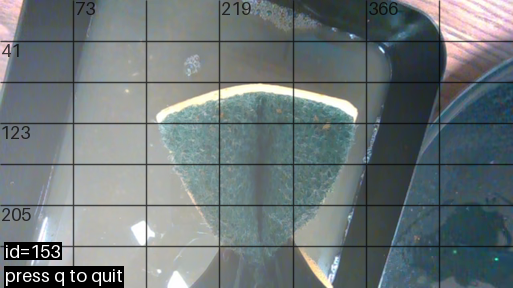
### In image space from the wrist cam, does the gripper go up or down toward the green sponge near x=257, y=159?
Up.

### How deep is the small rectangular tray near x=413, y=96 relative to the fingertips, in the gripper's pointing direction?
7.2 cm.

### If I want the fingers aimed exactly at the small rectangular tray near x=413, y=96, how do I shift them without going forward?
Right 8.7 cm / up 3.3 cm.

